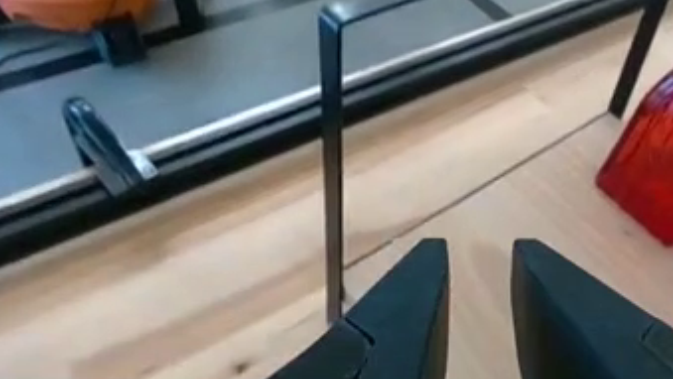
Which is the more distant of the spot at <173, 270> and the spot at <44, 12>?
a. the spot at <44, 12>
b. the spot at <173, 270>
a. the spot at <44, 12>
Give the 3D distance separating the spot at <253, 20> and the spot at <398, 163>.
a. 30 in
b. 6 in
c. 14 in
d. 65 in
d. 65 in
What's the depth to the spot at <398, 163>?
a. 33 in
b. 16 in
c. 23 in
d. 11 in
b. 16 in
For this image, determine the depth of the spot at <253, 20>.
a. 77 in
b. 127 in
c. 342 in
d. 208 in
a. 77 in
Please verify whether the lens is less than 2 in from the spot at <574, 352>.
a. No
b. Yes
a. No
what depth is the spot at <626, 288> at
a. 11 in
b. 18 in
a. 11 in
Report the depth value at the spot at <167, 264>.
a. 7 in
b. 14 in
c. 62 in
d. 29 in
b. 14 in
